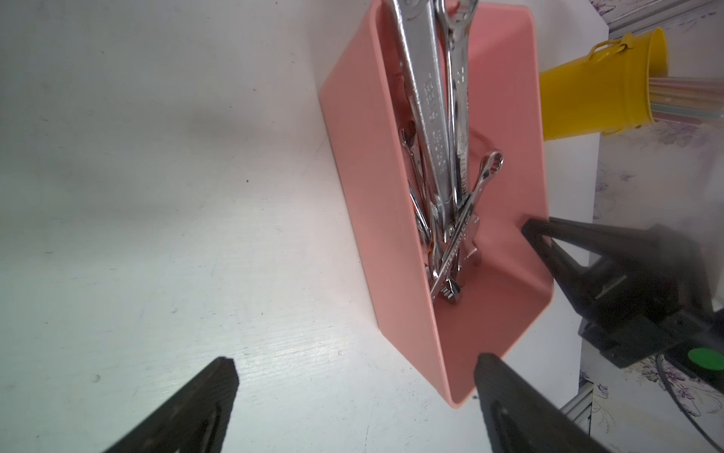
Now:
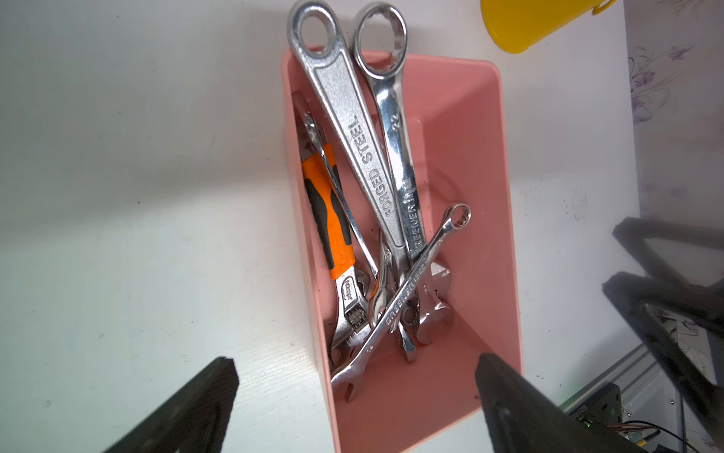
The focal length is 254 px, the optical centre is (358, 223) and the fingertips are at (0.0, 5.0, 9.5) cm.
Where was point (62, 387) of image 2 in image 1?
[117, 359]
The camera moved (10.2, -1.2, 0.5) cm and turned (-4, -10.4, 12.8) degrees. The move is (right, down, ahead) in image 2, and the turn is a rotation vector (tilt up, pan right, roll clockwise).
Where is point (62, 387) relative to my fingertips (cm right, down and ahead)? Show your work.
Same point in image 1: (117, 359)
Lens distortion: small
Corrected for the turn = (117, 359) rotated by (4, 10.4, -12.8) degrees = (226, 359)
Parallax in x = 226 − 62 = 164 px
Pixels from centre = 226 − 358 = -132 px
Depth = (focal length × move right − pixels from centre × move ahead) / parallax = (254 × 10.2 − (-132) × 0.5) / 164 = (2590.8 − (-66)) / 164 = 2656.8 / 164 = 16.2 cm
Right of the camera ≈ -19.0 cm
Down from the camera ≈ 9.9 cm
Offset = (right, down, depth) − fingertips = (-19.0, 9.9, 16.2) − (0.0, 5.0, 9.5) = (-19.0, 4.9, 6.7) cm
Would closing now pinch that exact spot? no
